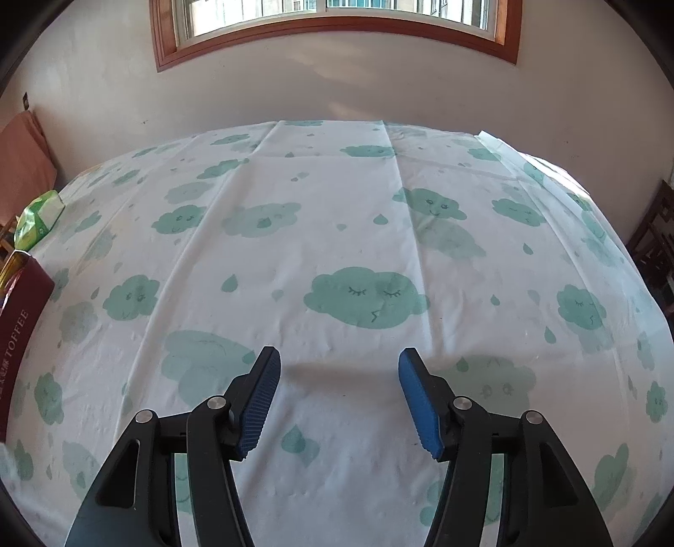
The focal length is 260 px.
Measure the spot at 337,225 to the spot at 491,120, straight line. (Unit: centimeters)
Around 108.2 centimeters
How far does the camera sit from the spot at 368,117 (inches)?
Around 34.7 inches
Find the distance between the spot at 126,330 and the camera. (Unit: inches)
Around 5.4 inches
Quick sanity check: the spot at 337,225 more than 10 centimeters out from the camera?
Yep
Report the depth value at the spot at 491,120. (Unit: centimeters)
Around 78.0 centimeters
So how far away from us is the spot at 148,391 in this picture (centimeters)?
Around 11.3 centimeters
